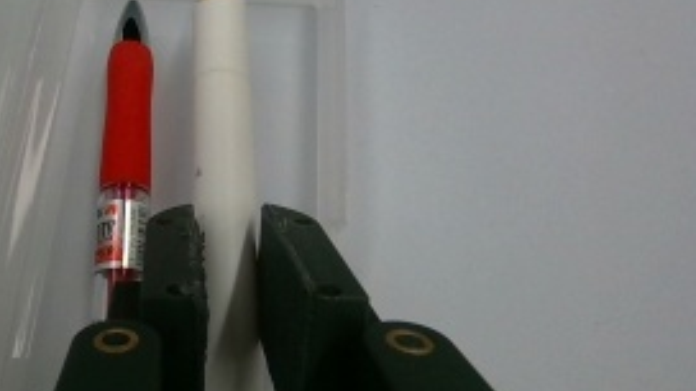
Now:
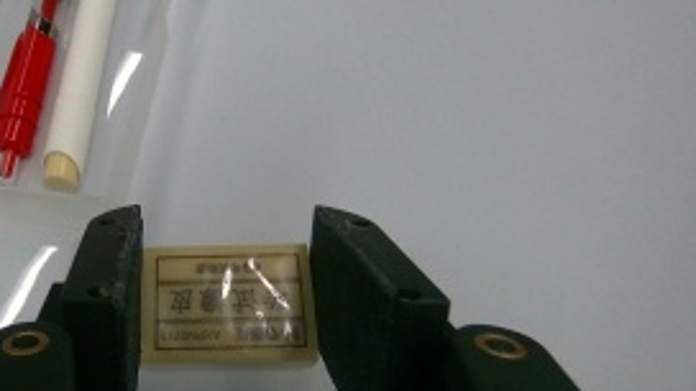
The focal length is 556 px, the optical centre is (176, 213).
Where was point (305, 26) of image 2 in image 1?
[532, 324]
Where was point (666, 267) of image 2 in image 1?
out of view
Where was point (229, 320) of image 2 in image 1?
out of view
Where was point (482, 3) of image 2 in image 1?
out of view
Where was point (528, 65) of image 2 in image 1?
out of view
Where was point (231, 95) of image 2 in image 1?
out of view
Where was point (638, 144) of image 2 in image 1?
out of view
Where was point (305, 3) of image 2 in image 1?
[521, 277]
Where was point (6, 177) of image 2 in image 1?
out of view
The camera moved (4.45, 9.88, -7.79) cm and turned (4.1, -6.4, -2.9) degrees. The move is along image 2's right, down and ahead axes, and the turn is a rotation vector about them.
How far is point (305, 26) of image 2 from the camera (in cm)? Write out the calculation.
Match in image 1: (532, 324)
Lens distortion: small
Corrected for the turn = (532, 324) rotated by (-4.1, 6.4, 2.9) degrees = (627, 399)
Disparity in y = 399 - 26 = 373 px
Pixels from centre = 399 - 213 = 186 px
Depth = (focal length × move down - pixels from centre × move ahead) / disparity = (556 × 9.88 - 186 × (-7.79)) / 373 = (5493.28 - (-1448.94)) / 373 = 6942.22 / 373 = 18.6 cm
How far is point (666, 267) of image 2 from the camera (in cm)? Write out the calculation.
Match in image 1: out of view, so can't triangulate
Depth by eye ≈ 13.7 cm
